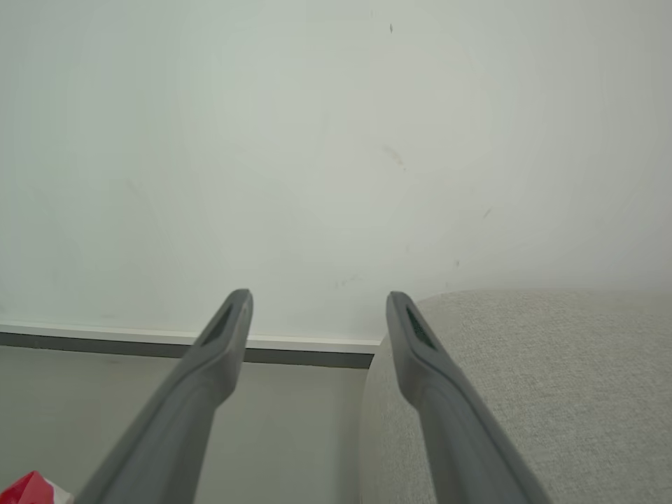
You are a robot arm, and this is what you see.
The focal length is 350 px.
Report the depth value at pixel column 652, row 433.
about 0.185 meters
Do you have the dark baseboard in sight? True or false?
true
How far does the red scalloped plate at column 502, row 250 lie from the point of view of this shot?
There isn't a red scalloped plate in this view.
